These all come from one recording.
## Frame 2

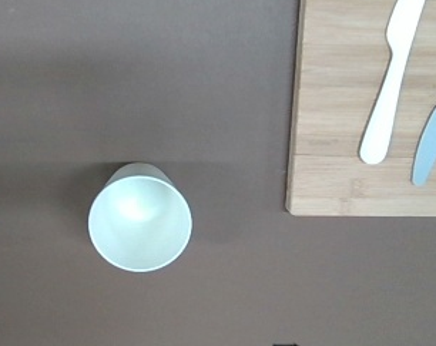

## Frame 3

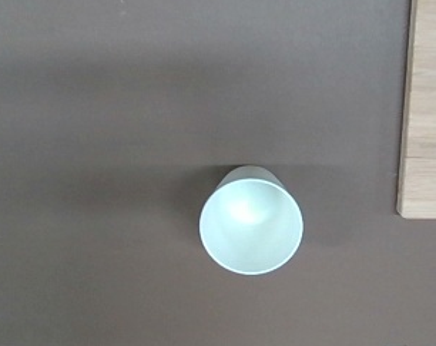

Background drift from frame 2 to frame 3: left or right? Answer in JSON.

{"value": "right"}

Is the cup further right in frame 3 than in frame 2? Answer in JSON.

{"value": "yes"}

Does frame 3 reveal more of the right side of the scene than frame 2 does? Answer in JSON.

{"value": "no"}

